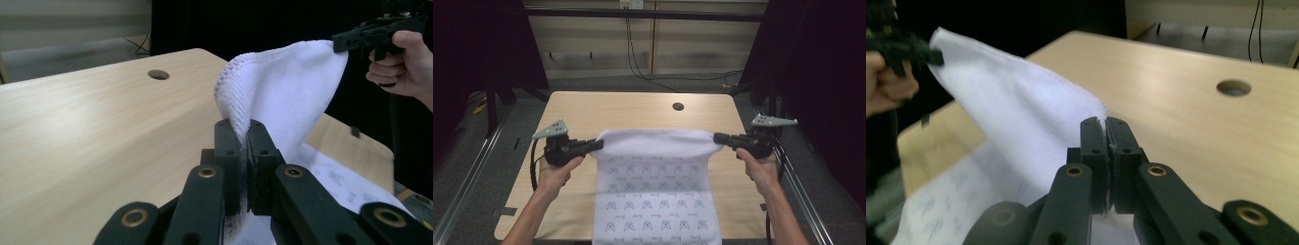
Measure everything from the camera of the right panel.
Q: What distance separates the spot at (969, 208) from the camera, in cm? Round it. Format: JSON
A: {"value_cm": 34}
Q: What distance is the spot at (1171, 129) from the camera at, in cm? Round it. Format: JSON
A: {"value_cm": 34}
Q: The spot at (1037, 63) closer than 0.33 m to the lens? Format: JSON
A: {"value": false}
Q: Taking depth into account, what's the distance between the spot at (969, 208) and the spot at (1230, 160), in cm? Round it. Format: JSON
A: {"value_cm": 37}
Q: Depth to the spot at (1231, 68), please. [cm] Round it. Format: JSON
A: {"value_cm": 41}
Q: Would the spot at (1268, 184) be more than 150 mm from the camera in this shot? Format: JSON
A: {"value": true}
